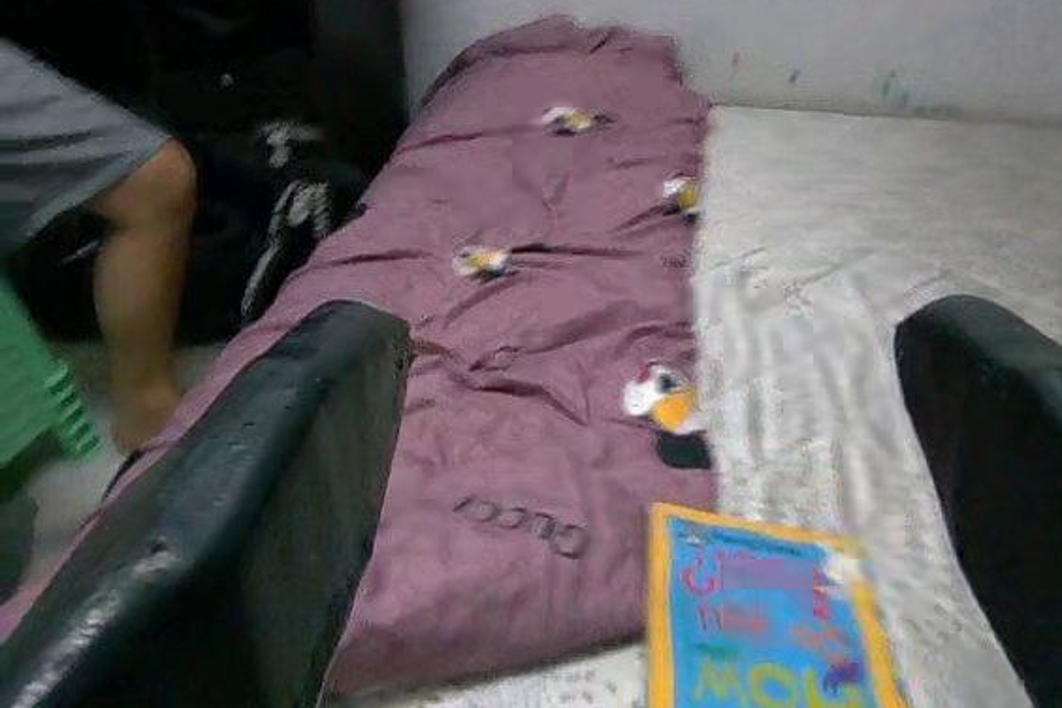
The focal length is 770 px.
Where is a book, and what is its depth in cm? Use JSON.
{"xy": [767, 641], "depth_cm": 46.9}
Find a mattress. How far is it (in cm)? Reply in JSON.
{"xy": [842, 221], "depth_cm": 103.5}
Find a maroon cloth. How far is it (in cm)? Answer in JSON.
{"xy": [524, 484], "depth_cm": 53.4}
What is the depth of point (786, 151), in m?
1.26
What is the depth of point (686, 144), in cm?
119.6
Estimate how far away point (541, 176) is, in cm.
106.6
